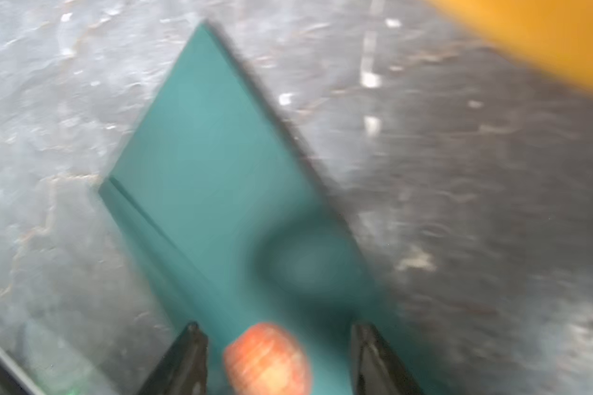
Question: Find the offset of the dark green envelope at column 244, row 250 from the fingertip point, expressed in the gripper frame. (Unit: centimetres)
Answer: left 1.6 centimeters, up 0.3 centimeters and forward 3.1 centimeters

